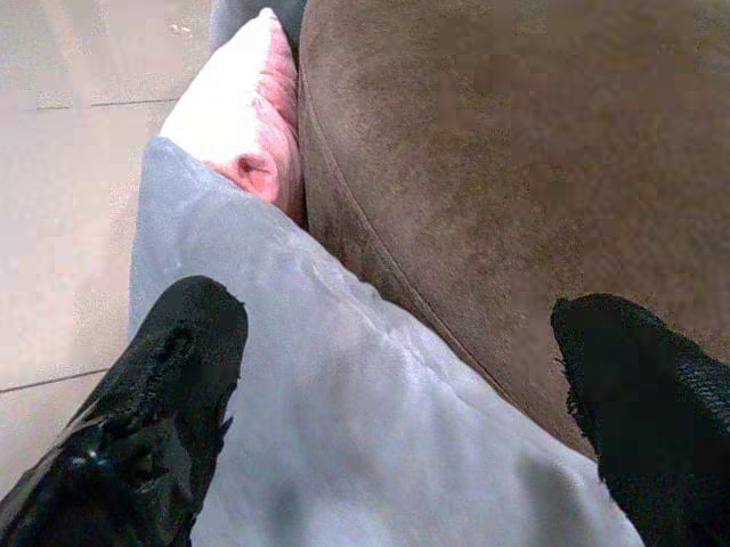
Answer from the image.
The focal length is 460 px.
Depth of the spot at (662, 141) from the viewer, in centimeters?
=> Roughly 23.0 centimeters from the viewpoint.
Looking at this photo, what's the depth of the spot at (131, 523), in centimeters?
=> Maybe 6.2 centimeters.
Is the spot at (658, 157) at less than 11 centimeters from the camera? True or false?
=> false
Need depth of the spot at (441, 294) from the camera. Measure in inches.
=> Depth: 7.9 inches.
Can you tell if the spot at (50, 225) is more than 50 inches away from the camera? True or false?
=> false
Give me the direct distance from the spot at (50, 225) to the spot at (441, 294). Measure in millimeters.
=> About 713 millimeters apart.
